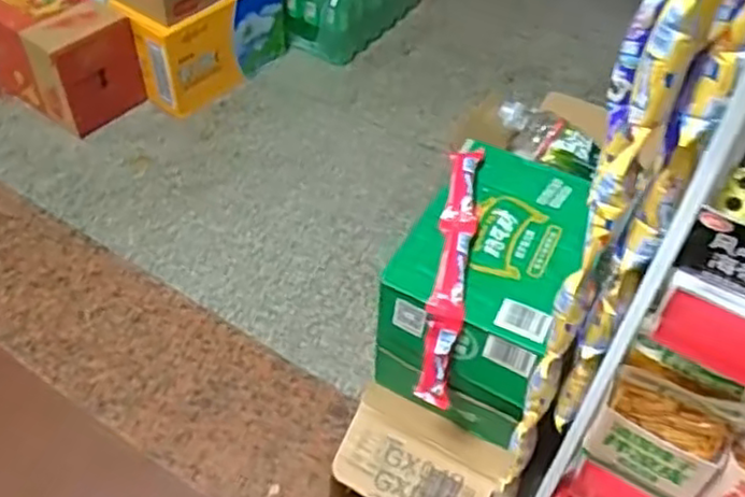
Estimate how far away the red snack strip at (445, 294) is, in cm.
80.1
